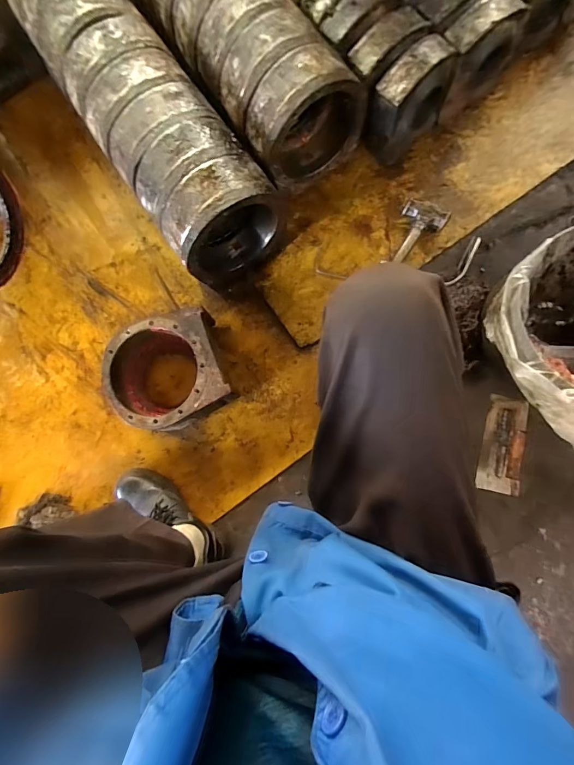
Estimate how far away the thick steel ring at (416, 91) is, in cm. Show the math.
Endpoints: (455, 48), (368, 148)
Actual span ~ 27.7 cm
Span in the image = sqrt((455 - 368)**2 + (148 - 48)**2) = 133 px
Focal length ~ 380 px
Depth = focal length * actual span / span in the image = 380 * 27.7 / 133 = 79.1 cm
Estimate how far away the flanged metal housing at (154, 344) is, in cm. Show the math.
Endpoints: (103, 391), (215, 355)
Actual span ~ 25.3 cm
Span in the image = sqrt((215 - 103)**2 + (391 - 355)**2) = 118 px
Depth = focal length * actual span / span in the image = 380 * 25.3 / 118 = 81.5 cm
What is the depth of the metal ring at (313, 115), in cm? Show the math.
Endpoints: (254, 154), (354, 74)
Actual span ~ 25.2 cm
Span in the image = sqrt((354 - 254)**2 + (154 - 74)**2) = 128 px
Depth = focal length * actual span / span in the image = 380 * 25.2 / 128 = 74.8 cm
